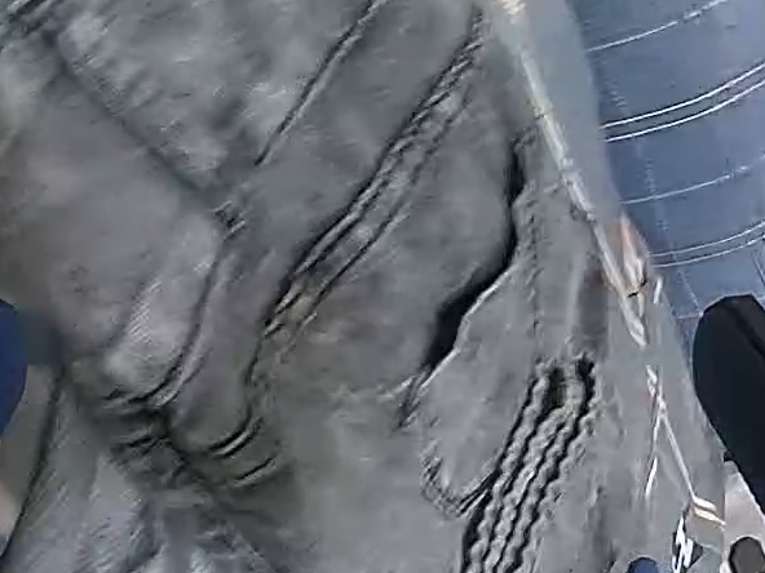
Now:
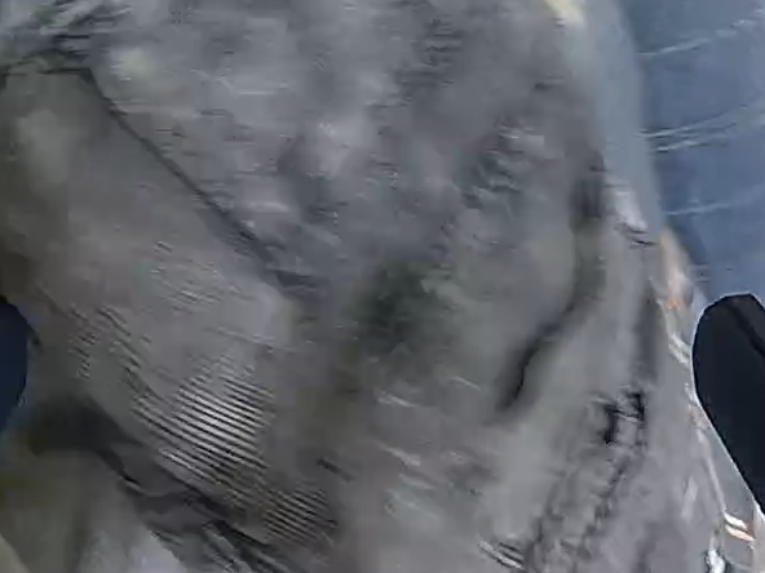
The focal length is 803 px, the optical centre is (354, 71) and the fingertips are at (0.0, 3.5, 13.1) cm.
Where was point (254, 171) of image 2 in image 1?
[190, 124]
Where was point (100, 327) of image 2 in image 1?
[56, 255]
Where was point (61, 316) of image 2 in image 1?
[24, 245]
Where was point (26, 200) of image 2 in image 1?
out of view
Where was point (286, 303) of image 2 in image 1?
[221, 240]
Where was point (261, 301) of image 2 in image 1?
[198, 236]
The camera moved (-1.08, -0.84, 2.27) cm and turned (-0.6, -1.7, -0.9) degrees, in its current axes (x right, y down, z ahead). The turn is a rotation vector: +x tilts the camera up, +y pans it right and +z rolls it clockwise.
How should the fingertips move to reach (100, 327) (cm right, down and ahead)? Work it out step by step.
Match in image 1: (56, 255)
Lens distortion: large, but it has little effect on this depth
Corrected for the turn = (56, 255) rotated by (0.6, 1.7, 0.9) degrees = (81, 240)
Disparity in y = 240 - 327 = -87 px
Pixels from centre = 240 - 71 = 169 px
Depth = (focal length * move down - pixels from centre * move ahead) / disparity = (803 * (-0.84) - 169 * 2.27) / (-87) = (-674.52 - 383.63) / (-87) = -1058.15 / (-87) = 12.2 cm
Right of the camera ≈ -4.2 cm
Down from the camera ≈ 4.2 cm
Offset = (right, down, depth) - fingertips = (-4.2, 4.2, 12.2) - (0.0, 3.5, 13.1) = (-4.2, 0.7, -0.9) cm
Would the fingertips close on that exact spot? maybe
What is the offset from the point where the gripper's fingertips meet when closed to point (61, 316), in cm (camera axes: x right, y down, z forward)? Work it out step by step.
Match in image 1: (24, 245)
Lens distortion: large, but it has little effect on this depth
Corrected for the turn = (24, 245) rotated by (0.6, 1.7, 0.9) degrees = (50, 229)
Disparity in y = 229 - 316 = -87 px
Pixels from centre = 229 - 71 = 158 px
Depth = (focal length * move down - pixels from centre * move ahead) / disparity = (803 * (-0.84) - 158 * 2.27) / (-87) = (-674.52 - 358.66) / (-87) = -1033.18 / (-87) = 11.9 cm
Right of the camera ≈ -4.7 cm
Down from the camera ≈ 3.9 cm
Offset = (right, down, depth) - fingertips = (-4.7, 3.9, 11.9) - (0.0, 3.5, 13.1) = (-4.7, 0.4, -1.2) cm
Would the fingertips close on that exact spot? maybe
